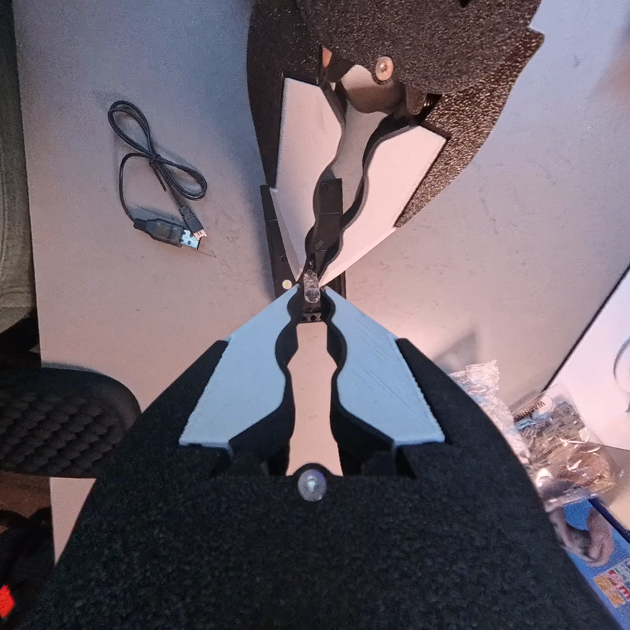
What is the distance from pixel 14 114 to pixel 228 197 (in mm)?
144

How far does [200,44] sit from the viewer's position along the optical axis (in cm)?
17.0

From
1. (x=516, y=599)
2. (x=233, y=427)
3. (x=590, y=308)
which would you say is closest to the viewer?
(x=516, y=599)

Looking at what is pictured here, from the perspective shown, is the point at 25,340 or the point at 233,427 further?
the point at 25,340

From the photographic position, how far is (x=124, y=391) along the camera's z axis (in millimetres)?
258

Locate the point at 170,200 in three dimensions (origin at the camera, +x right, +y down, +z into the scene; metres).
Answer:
(-0.111, -0.088, 0.203)

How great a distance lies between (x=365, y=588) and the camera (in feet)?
0.130

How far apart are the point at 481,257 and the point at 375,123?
0.450ft

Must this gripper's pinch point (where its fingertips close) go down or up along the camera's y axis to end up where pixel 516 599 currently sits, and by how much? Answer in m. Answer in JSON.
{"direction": "down", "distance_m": 0.056}

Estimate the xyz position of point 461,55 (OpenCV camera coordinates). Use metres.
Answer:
(0.046, -0.081, 0.083)

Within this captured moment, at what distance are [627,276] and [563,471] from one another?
8.60 inches

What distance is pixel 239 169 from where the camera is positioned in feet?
0.645

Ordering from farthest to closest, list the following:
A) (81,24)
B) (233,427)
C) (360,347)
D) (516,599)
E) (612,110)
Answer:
1. (612,110)
2. (81,24)
3. (360,347)
4. (233,427)
5. (516,599)

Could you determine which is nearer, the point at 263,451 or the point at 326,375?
the point at 263,451

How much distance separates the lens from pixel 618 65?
17.9cm

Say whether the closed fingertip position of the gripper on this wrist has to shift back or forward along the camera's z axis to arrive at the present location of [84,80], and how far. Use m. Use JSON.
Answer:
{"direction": "forward", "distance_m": 0.023}

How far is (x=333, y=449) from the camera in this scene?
0.300 metres

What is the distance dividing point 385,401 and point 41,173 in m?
0.281

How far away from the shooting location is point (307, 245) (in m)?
0.148

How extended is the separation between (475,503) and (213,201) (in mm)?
225

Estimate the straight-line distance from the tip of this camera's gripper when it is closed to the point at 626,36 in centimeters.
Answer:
26.5

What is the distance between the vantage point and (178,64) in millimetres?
174

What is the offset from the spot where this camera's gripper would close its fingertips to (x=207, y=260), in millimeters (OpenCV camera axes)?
(-90, -31, 68)

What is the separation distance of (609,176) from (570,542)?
403 mm

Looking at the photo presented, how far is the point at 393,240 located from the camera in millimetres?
218

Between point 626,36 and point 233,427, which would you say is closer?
point 233,427

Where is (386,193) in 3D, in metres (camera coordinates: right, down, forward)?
(0.033, -0.055, 0.120)
